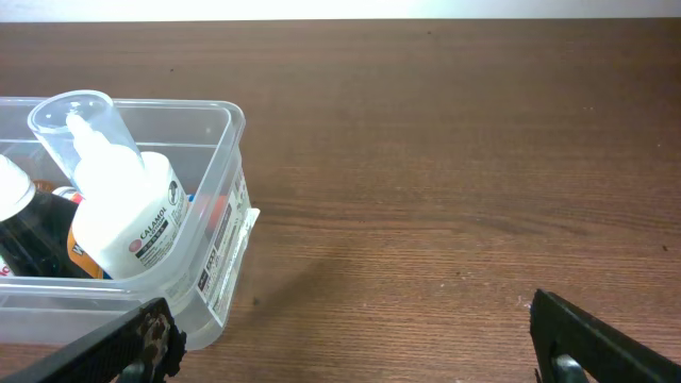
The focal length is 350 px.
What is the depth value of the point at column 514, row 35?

around 50 centimeters

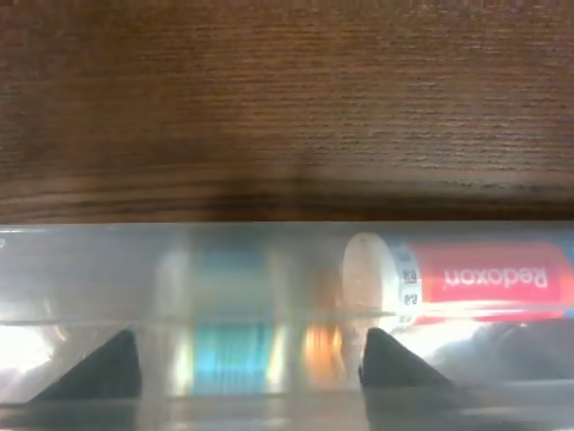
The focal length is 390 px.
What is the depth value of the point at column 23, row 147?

around 12 centimeters

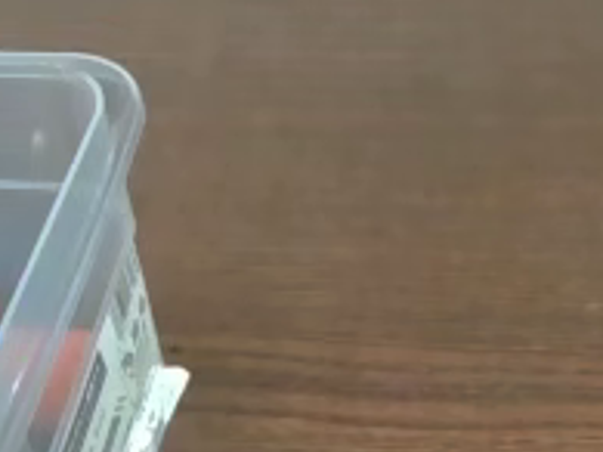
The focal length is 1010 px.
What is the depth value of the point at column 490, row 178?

around 34 centimeters

